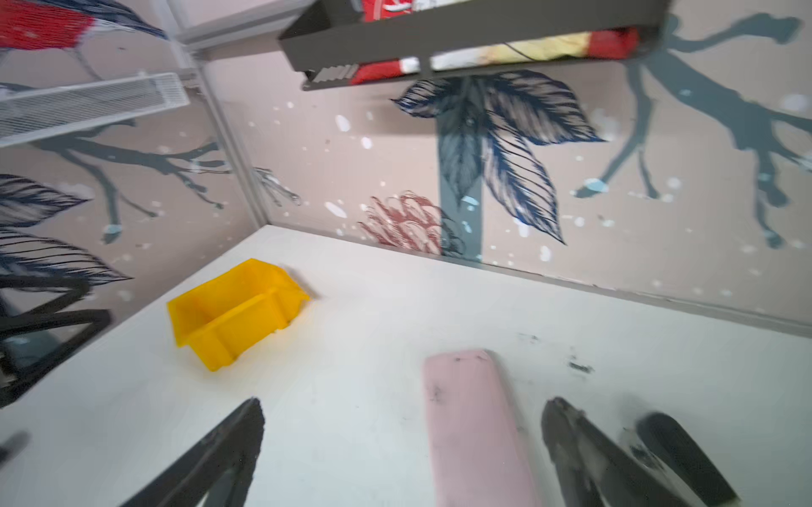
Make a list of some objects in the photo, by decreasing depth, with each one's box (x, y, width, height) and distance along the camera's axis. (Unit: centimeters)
- yellow plastic bin: [167, 259, 143, 112]; 41.1 cm
- dark gray shelf tray: [279, 0, 390, 90]; 32.2 cm
- pink rectangular block: [423, 350, 118, 157]; 27.6 cm

